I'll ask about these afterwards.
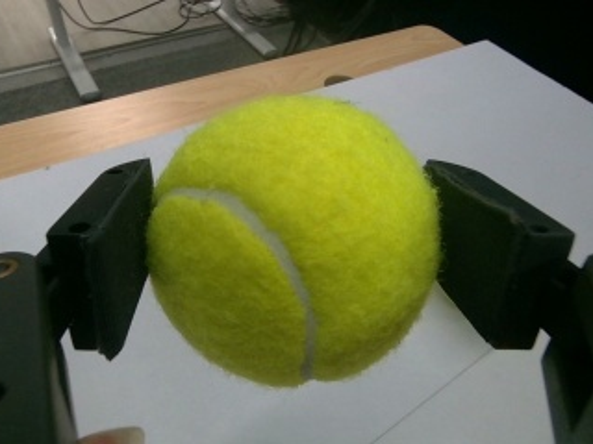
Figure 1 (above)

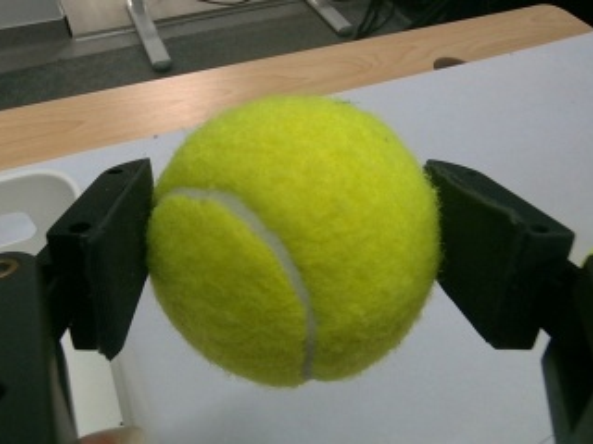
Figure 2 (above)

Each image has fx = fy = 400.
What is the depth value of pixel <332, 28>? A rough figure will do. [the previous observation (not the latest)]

74in from the camera.

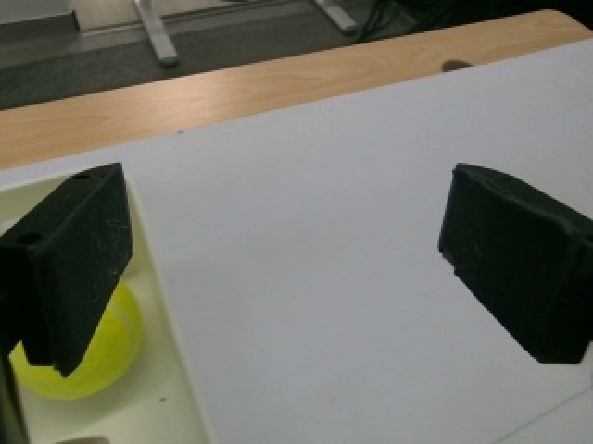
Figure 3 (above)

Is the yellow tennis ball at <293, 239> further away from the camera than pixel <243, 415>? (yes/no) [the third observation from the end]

No.

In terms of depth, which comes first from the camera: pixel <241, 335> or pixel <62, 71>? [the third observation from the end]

Pixel <241, 335>, it seems.

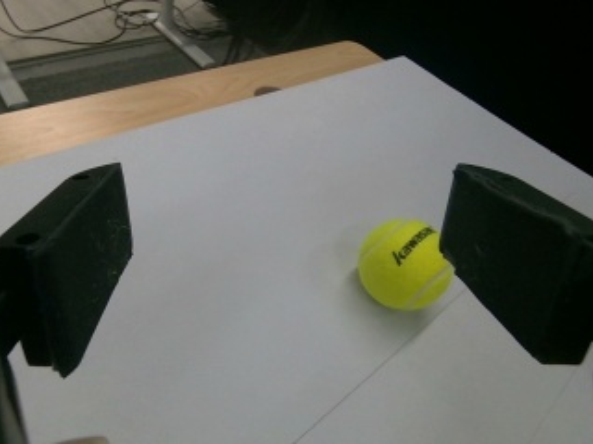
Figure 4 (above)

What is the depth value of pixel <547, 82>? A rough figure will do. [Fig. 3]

The camera is 19in from pixel <547, 82>.

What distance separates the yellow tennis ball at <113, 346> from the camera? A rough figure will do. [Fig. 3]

Estimated at 7in.

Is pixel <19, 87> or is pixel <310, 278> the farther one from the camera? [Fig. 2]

Probably pixel <19, 87>.

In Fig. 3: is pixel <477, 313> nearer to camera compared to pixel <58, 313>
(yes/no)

No.

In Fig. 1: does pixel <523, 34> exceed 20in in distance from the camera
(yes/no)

Yes.

